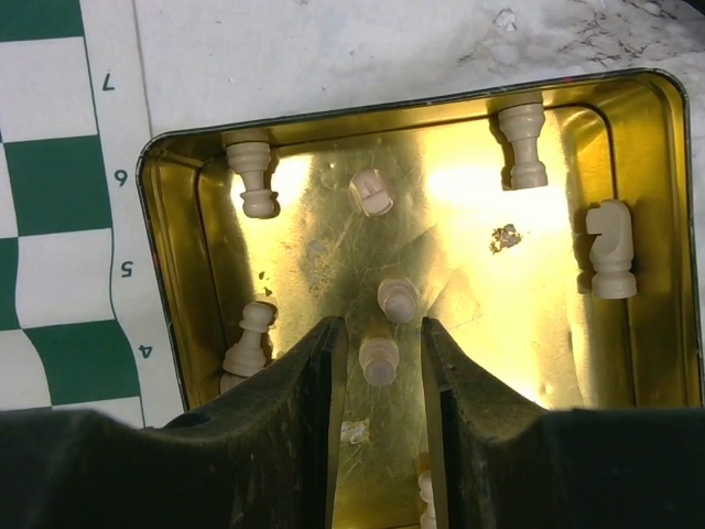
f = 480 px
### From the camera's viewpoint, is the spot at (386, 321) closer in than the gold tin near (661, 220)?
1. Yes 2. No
2.

